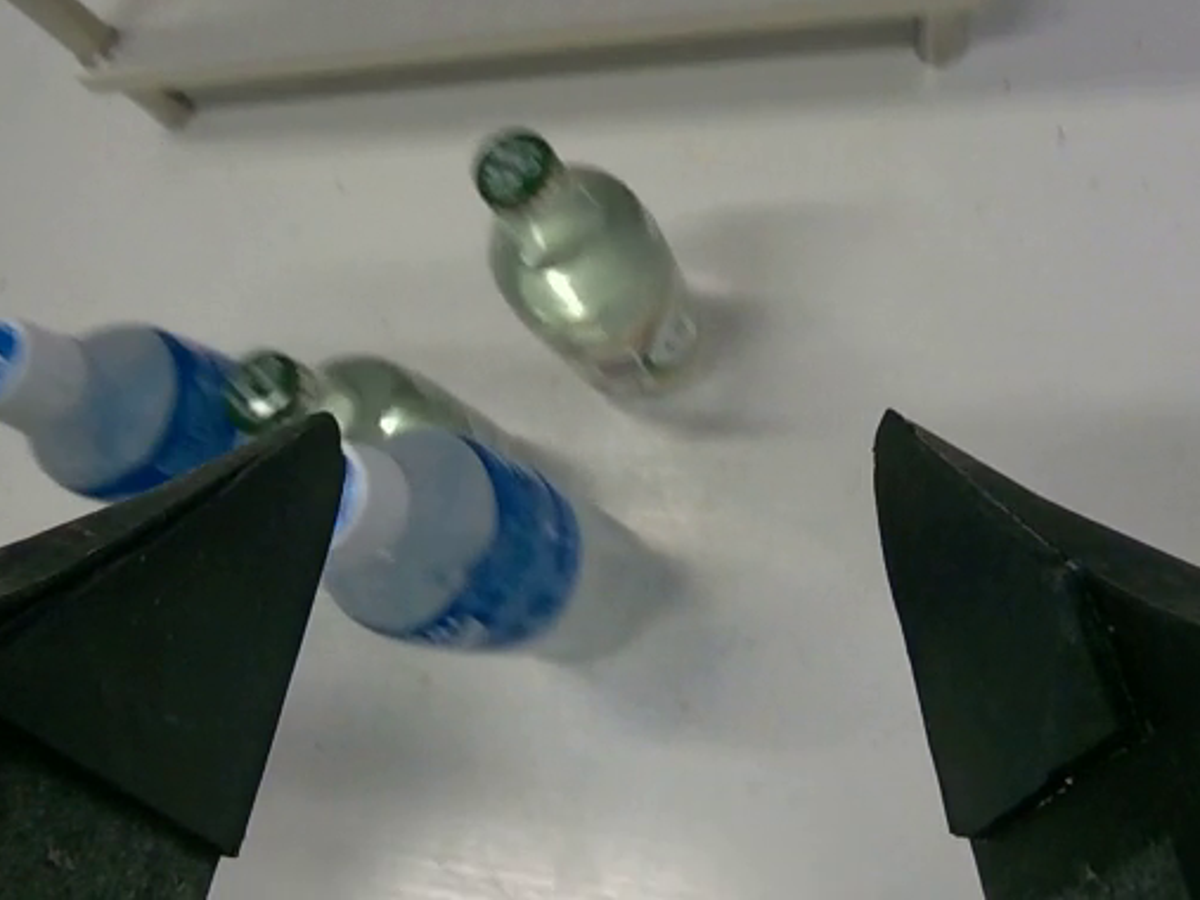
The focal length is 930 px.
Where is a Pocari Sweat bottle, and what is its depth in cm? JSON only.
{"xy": [114, 403], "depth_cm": 29.3}
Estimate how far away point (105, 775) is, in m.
0.086
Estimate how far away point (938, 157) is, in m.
0.441
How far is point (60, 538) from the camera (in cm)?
9.4
